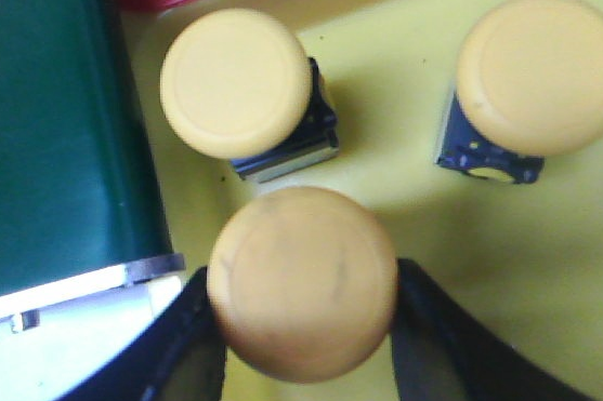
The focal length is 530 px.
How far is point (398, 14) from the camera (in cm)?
20.7
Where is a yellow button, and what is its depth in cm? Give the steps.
Position in the image: (302, 275)
Edges: (302, 187), (302, 382)
Apparent size = 382 - 187 = 195 px
True size ~ 3.6 cm
Depth = focal length * true size / apparent size = 530 * 3.6 / 195 = 9.8 cm
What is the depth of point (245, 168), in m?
0.17
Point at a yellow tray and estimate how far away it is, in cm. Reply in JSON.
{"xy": [546, 258], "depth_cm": 18.7}
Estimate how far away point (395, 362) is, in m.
0.11
